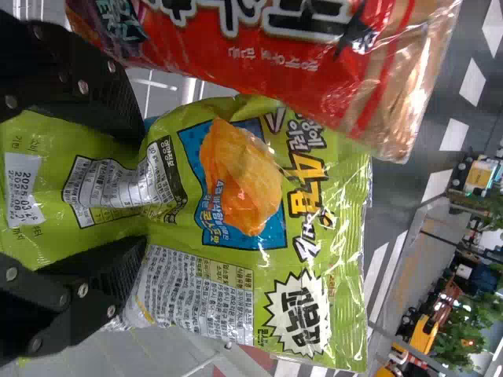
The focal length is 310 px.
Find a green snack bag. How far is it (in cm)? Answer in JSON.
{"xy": [248, 195], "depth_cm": 12.7}
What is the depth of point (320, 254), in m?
0.140
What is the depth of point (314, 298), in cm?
13.7
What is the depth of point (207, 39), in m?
0.130
